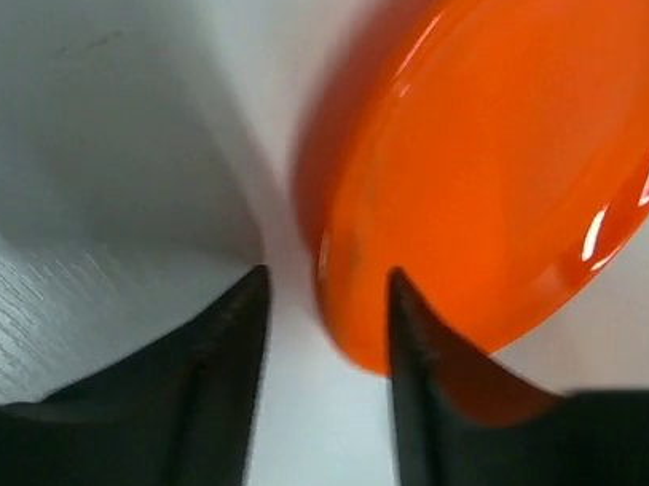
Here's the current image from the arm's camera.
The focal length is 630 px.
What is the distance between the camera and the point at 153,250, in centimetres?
13.2 centimetres from the camera.
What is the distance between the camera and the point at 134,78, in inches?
The depth is 4.2 inches.
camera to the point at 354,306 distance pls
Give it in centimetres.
That's 17.2 centimetres.
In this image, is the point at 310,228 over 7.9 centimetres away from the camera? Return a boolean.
true
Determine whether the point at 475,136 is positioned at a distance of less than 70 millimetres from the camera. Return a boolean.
false
